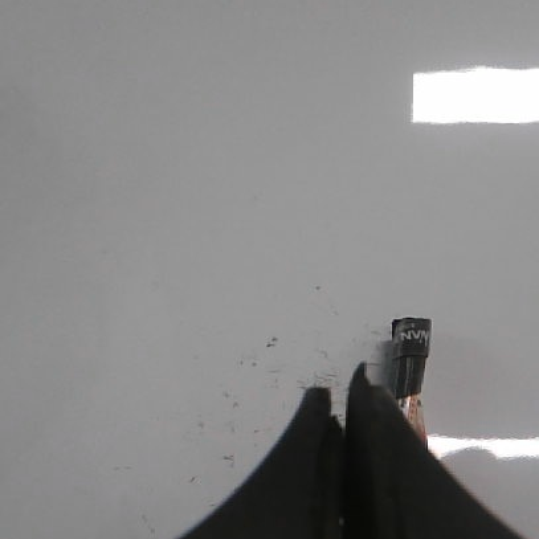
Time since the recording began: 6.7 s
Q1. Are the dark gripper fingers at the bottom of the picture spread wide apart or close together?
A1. They look close together, with their tips nearly touching.

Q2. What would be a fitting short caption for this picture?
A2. Gripper near a pale, smudged surface

Q3. Work out how the tool tip must move in its own frame to touch the board at (126, 156).
A3. 5.2 inches left, then 0.3 inches up, then 12.1 inches forward

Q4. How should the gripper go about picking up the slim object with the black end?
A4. Open the fingers first, then close them gently around its narrow body.

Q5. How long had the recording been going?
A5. 6.7 seconds

